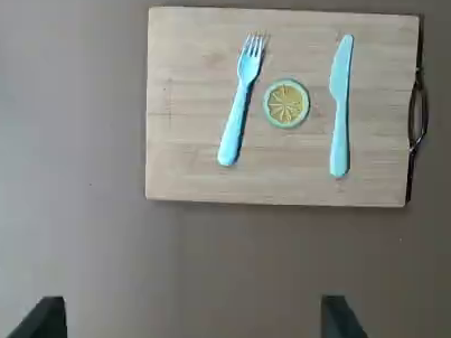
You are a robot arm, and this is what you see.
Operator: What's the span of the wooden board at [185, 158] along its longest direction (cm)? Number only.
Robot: 35.7
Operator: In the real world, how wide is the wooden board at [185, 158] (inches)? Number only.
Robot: 9.6
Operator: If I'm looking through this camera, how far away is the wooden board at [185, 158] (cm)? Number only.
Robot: 55.3
